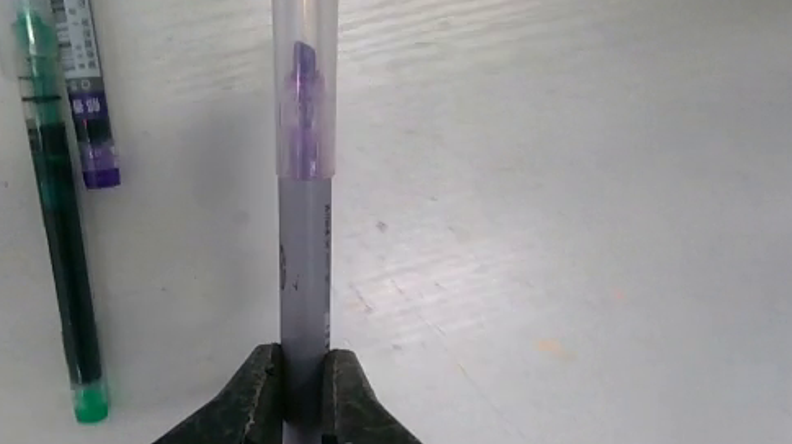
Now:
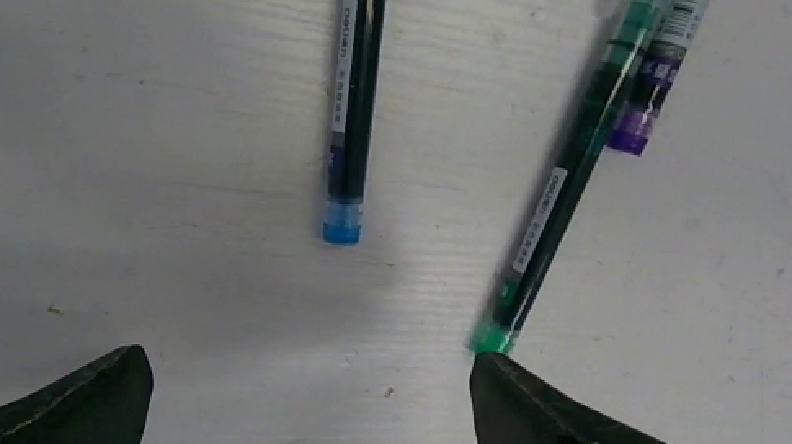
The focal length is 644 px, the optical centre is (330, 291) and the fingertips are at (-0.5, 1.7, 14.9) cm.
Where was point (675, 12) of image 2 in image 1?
[61, 50]
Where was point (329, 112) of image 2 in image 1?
out of view
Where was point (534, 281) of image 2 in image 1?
[90, 332]
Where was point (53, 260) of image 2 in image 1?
out of view
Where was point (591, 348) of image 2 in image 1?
[207, 368]
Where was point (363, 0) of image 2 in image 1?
out of view
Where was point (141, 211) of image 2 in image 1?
out of view
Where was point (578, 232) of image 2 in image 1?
[123, 269]
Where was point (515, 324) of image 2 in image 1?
[100, 375]
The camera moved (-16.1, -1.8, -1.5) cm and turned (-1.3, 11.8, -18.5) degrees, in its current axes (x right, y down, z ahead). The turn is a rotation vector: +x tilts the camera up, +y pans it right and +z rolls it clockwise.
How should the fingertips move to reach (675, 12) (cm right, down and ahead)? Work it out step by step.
Match in image 1: (61, 50)
Lens distortion: small
With the camera's turn undone = (61, 50) rotated by (1.3, -11.8, 18.5) degrees = (-4, -97)
Shift in x = -4 - 675 = -679 px
Pixels from centre = -4 - 330 = -334 px
Depth = (focal length * move right - pixels from centre * move ahead) / shift = (644 * (-16.1) - (-334) * (-1.5)) / (-679) = (-10368.4 - 501) / (-679) = -10869.4 / (-679) = 16.0 cm
Right of the camera = (x - centre x) * depth / focal length = (675 - 330) * 16.0 / 644 = 8.6 cm
Down from the camera = (y - centre y) * depth / focal length = (12 - 291) * 16.0 / 644 = -6.9 cm
From the fingertips = (right, down, depth) - fingertips = (8.6, -6.9, 16.0) - (-0.5, 1.7, 14.9) = (9.1, -8.6, 1.1) cm
Between the fingers? no
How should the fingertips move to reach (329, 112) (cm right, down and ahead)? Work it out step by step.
Match in image 1: out of view, so can't triangulate
Depth ~ 15.7 cm
Right of the camera = (x - centre x) * depth / focal length = (329 - 330) * 15.7 / 644 = 0.0 cm
Down from the camera = (y - centre y) * depth / focal length = (112 - 291) * 15.7 / 644 = -4.4 cm
From the fingertips = (right, down, depth) - fingertips = (0.0, -4.4, 15.7) - (-0.5, 1.7, 14.9) = (0.5, -6.1, 0.8) cm
Between the fingers? no
